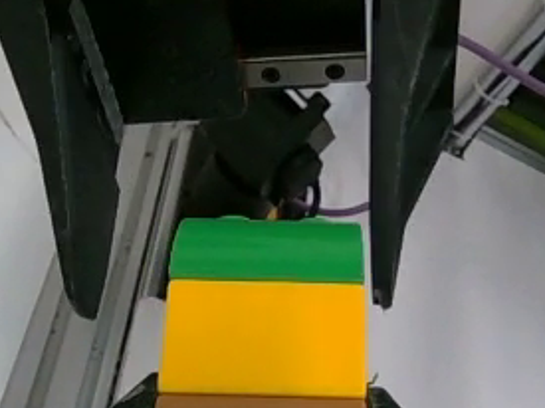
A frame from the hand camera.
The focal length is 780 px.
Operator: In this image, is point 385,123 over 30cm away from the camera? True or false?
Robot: false
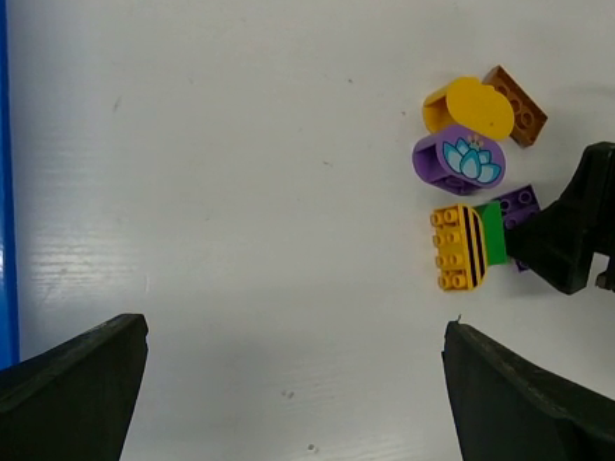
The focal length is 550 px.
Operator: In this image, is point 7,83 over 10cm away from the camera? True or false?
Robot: true
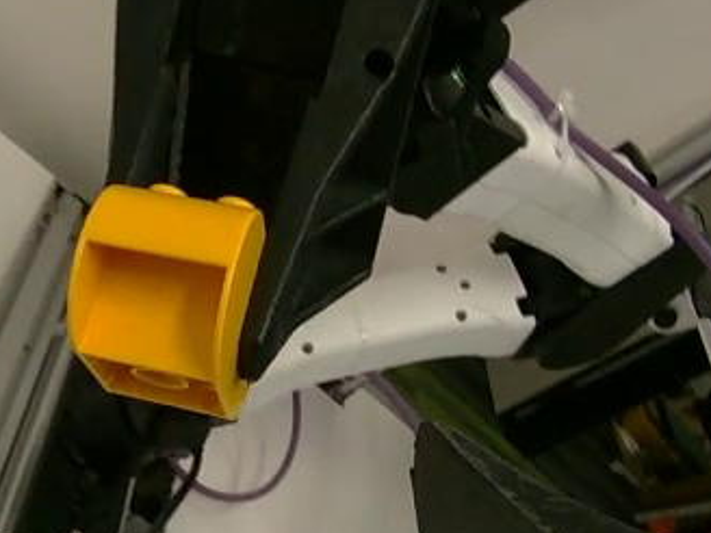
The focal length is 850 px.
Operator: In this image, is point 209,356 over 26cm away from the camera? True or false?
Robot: false
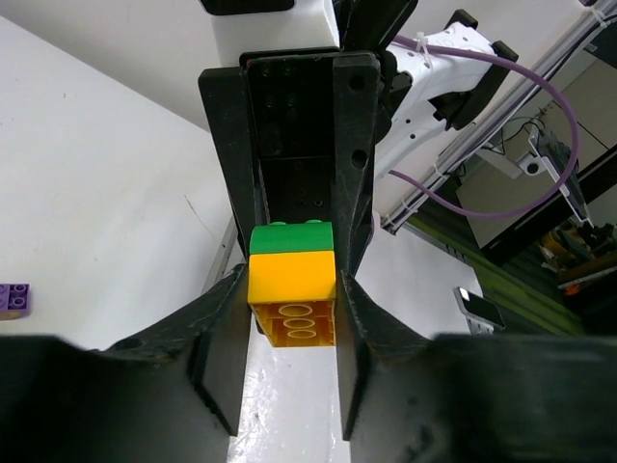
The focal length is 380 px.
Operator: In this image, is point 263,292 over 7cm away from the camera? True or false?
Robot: true
